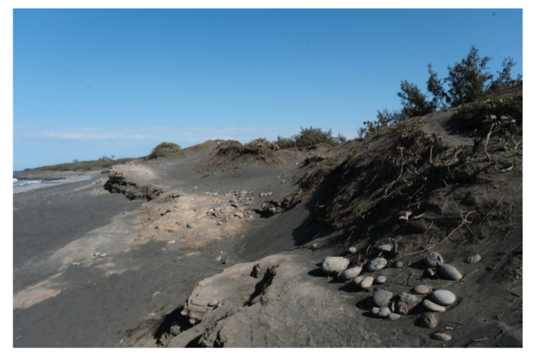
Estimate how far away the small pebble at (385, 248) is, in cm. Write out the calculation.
Edges: (377, 248), (394, 247)
Actual size ≈ 23.1 cm
Size in the image = sqrt((394 - 377)^2 + (248 - 247)^2) = 17 px
Focal length ≈ 360 px
Distance from the camera = focal length * actual size / size in the image = 360 * 23.1 / 17 = 489.2 cm
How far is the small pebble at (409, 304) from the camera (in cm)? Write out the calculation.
Edges: (399, 295), (421, 301)
Actual size ≈ 23.5 cm
Size in the image = sqrt((421 - 399)^2 + (301 - 295)^2) = 23 px
Distance from the camera = focal length * actual size / size in the image = 360 * 23.5 / 23 = 367.8 cm
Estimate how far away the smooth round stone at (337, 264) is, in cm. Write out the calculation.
Edges: (321, 263), (349, 263)
Actual size ≈ 38.9 cm
Size in the image = 349 - 321 = 28 px
Distance from the camera = focal length * actual size / size in the image = 360 * 38.9 / 28 = 500.1 cm
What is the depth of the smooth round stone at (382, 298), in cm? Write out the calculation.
Edges: (372, 297), (392, 297)
Actual size ≈ 21.7 cm
Size in the image = 392 - 372 = 20 px
Distance from the camera = focal length * actual size / size in the image = 360 * 21.7 / 20 = 390.6 cm
